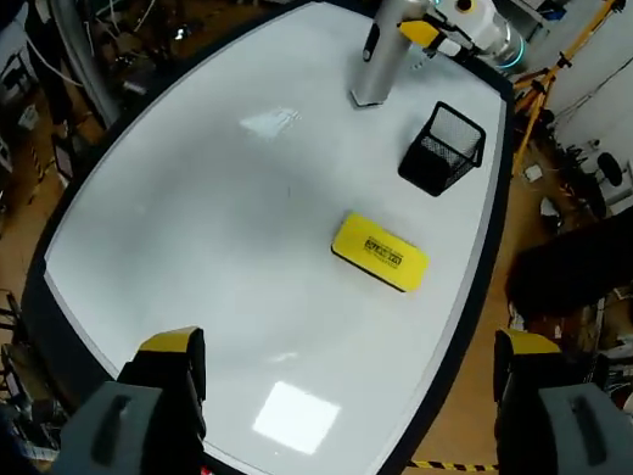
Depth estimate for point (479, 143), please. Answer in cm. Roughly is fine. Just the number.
26

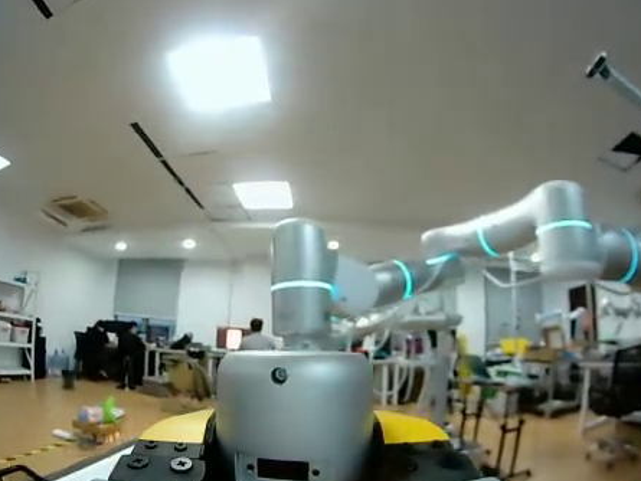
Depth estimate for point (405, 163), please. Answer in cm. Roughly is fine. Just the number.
282

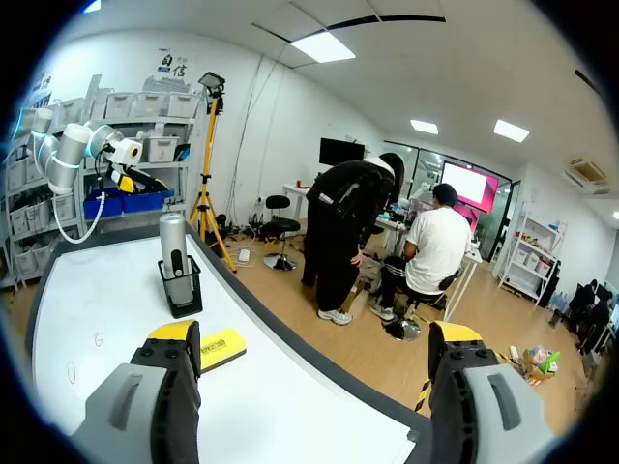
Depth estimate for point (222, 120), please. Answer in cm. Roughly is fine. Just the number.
213

